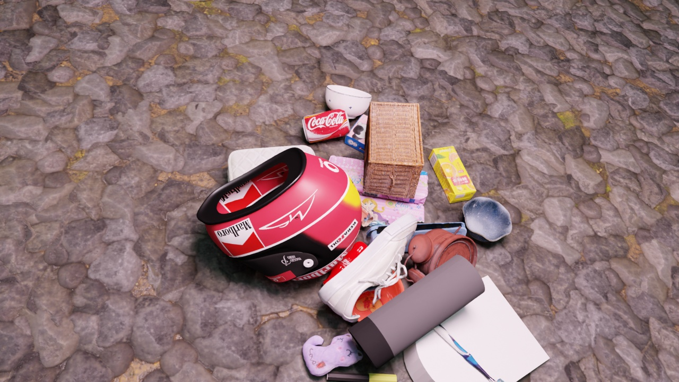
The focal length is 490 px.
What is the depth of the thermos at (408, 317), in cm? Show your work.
Edges: (361, 349), (476, 270)
Real size across the view ≈ 24.7 cm
Size in pixels = sqrt((476 - 361)^2 + (349 - 270)^2) = 140 px
Depth = focal length * real size / size in pixels = 490 * 24.7 / 140 = 86.5 cm
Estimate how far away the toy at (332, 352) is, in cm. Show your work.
Edges: (304, 362), (356, 343)
Real size across the view ≈ 9.8 cm
Size in pixels = sqrt((356 - 304)^2 + (362 - 343)^2) = 55 px
Depth = focal length * real size / size in pixels = 490 * 9.8 / 55 = 87.3 cm
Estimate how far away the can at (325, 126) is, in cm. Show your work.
Edges: (303, 130), (348, 120)
Real size across the view ≈ 10.9 cm
Size in pixels = sqrt((348 - 303)^2 + (130 - 120)^2) = 46 px
Depth = focal length * real size / size in pixels = 490 * 10.9 / 46 = 116.1 cm
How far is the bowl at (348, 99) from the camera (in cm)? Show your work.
Edges: (325, 94), (367, 109)
Real size across the view ≈ 11.0 cm
Size in pixels = sqrt((367 - 325)^2 + (109 - 94)^2) = 45 px
Depth = focal length * real size / size in pixels = 490 * 11.0 / 45 = 119.8 cm
